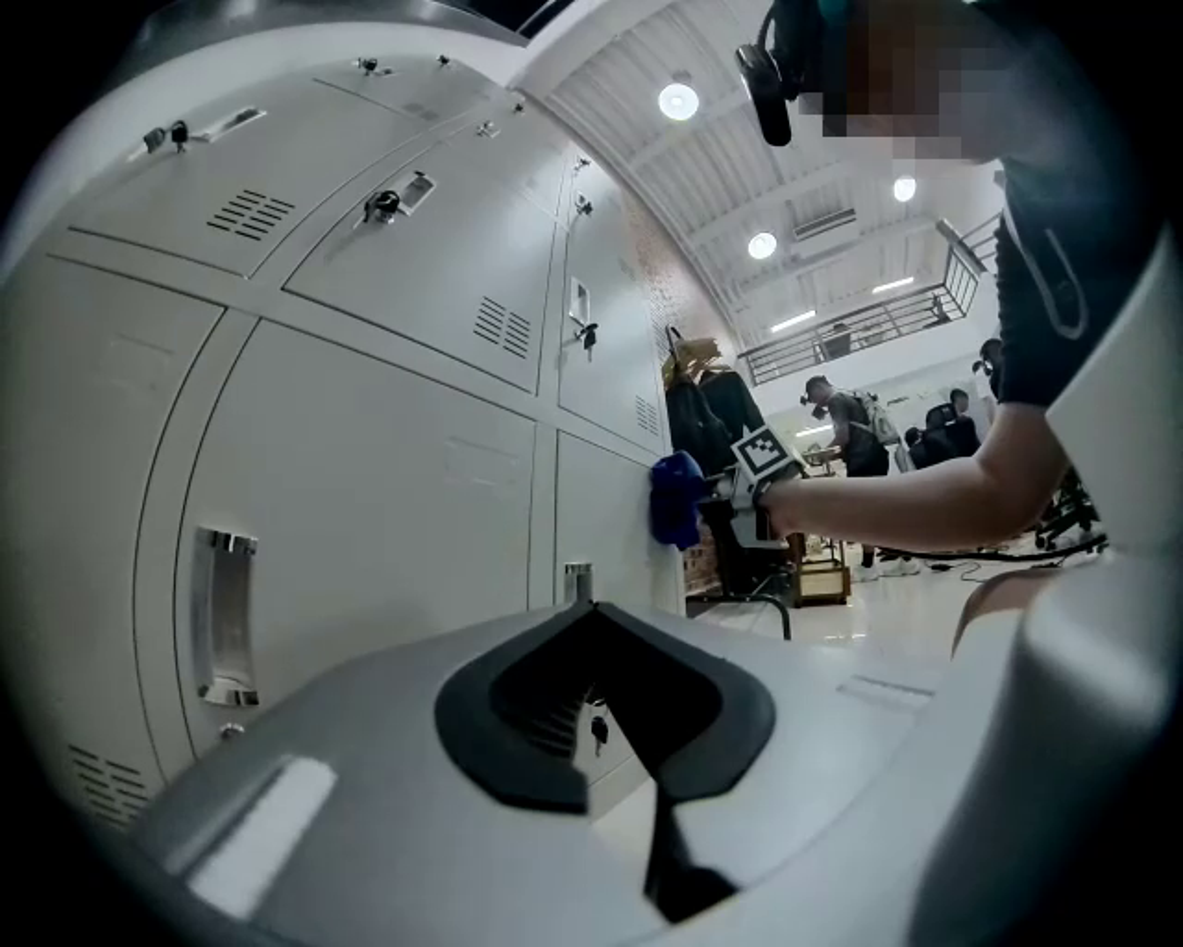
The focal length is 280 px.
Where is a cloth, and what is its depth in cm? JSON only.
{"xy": [675, 498], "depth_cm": 41.0}
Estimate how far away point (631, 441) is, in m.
0.423
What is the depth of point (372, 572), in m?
0.149
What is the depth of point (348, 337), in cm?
16.1
